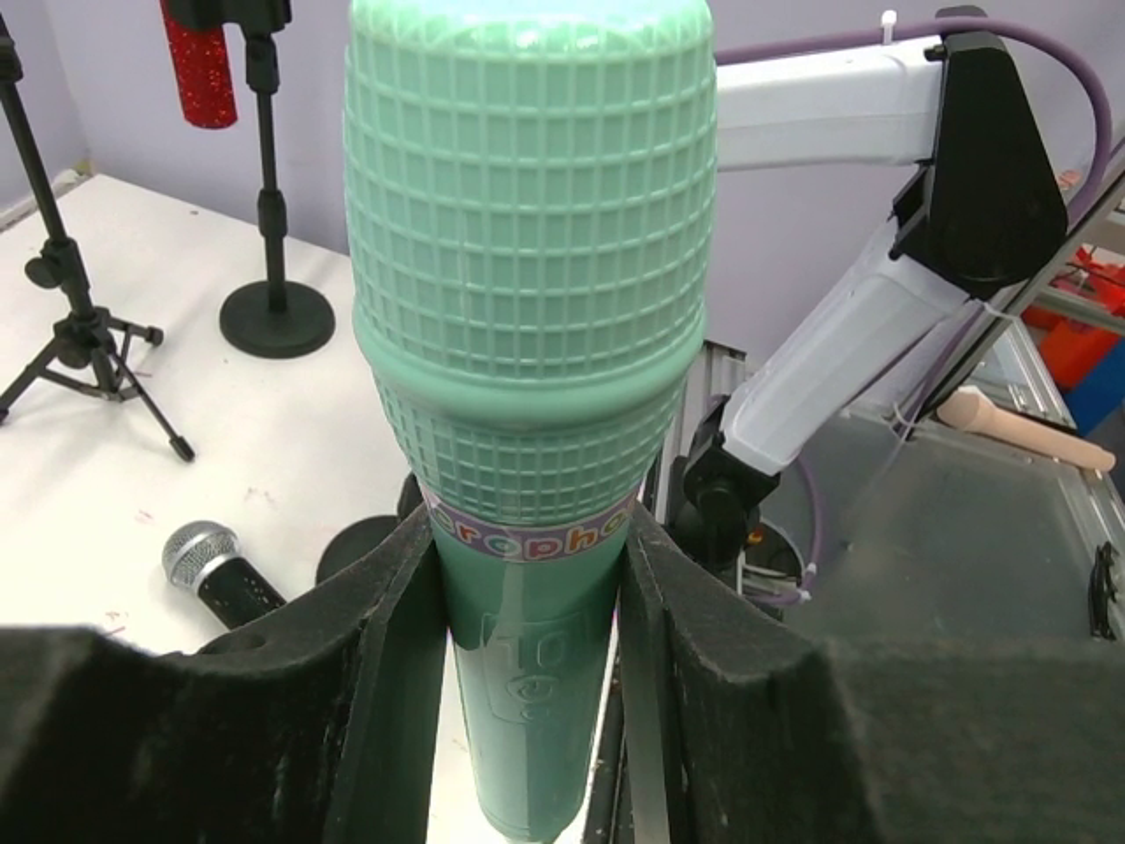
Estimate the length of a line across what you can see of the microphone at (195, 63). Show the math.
Physical size: about 3.9 cm
Edge pixels: (175, 68), (226, 57)
Apparent size = sqrt((226 - 175)^2 + (68 - 57)^2) = 52 px
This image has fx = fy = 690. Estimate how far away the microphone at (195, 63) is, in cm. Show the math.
Distance = focal length * physical size / apparent size = 690 * 3.9 / 52 = 51.8 cm
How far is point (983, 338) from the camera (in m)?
0.737
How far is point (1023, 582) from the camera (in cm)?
71.5
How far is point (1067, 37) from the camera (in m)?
0.572
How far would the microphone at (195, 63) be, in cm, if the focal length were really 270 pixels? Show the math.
Distance = focal length * physical size / apparent size = 270 * 3.9 / 52 = 20.2 cm
